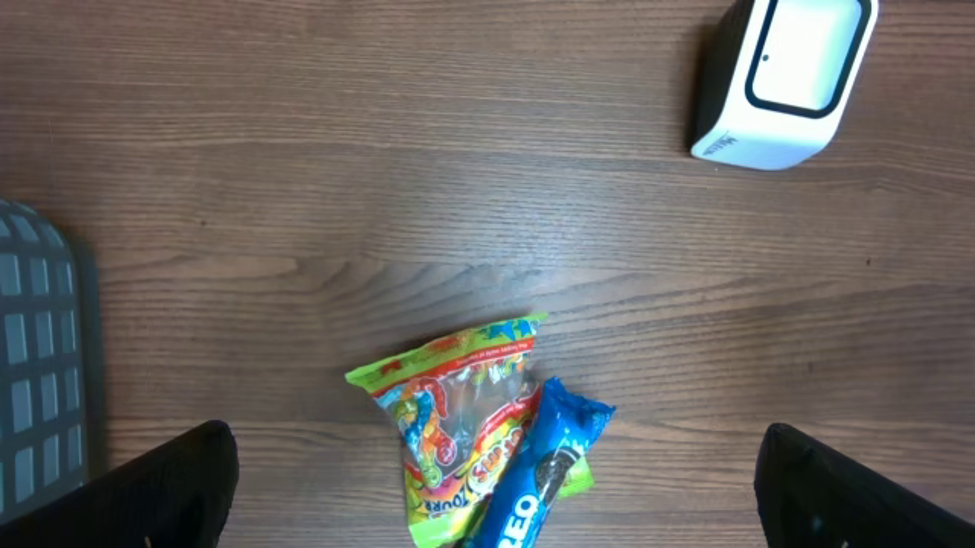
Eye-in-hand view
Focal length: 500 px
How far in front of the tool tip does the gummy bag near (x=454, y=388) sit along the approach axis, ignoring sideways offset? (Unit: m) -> 0.191 meters.
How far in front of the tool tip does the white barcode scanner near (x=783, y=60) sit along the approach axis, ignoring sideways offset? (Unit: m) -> 0.303 meters.
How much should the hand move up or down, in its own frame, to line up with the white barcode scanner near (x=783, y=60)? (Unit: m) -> Up by 0.057 meters.
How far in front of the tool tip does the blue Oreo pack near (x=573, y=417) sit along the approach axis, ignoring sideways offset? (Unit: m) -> 0.193 meters.
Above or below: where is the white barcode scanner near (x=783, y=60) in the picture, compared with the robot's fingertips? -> Above.
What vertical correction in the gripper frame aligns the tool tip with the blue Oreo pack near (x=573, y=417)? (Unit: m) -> Down by 0.167 meters.
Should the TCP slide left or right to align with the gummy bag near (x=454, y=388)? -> Left.
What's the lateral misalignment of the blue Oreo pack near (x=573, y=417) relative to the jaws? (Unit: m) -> Right by 0.058 meters.
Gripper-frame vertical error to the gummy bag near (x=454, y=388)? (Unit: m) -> Down by 0.140 meters.
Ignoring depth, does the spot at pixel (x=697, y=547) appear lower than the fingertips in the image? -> Yes.
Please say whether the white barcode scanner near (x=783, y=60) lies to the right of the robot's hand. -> Yes.
